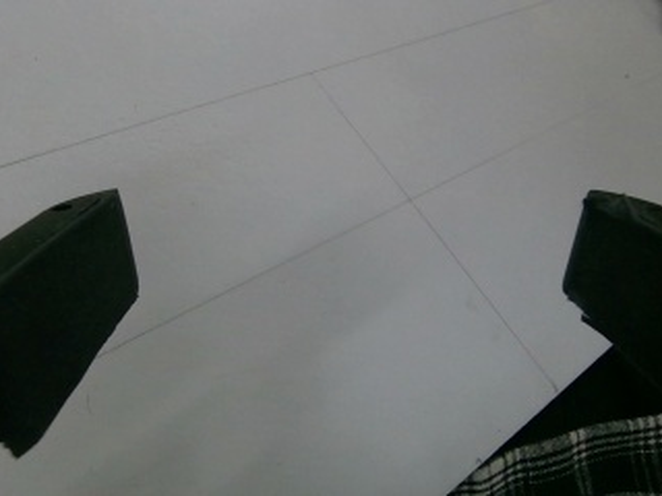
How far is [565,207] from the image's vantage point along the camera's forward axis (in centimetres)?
24.5

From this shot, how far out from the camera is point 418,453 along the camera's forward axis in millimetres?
168

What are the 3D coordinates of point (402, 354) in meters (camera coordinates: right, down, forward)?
(0.029, 0.044, 0.185)

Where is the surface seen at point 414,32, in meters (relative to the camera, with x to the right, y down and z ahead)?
(0.053, -0.138, 0.287)

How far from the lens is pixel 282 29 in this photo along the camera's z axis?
26.0 cm

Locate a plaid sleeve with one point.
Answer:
(605, 459)

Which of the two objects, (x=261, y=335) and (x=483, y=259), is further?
(x=483, y=259)

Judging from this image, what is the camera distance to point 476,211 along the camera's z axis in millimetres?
230

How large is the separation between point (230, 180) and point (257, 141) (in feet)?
0.09

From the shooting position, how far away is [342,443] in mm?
163

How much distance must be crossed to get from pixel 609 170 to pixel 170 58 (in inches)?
10.03

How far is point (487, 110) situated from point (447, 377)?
0.16 metres

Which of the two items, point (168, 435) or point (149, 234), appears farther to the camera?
point (149, 234)

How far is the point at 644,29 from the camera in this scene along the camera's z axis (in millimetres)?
353

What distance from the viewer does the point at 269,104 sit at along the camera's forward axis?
23.1cm

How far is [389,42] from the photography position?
277 millimetres

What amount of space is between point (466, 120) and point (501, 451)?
0.570ft

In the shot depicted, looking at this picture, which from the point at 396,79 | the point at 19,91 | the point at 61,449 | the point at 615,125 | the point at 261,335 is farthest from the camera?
the point at 615,125
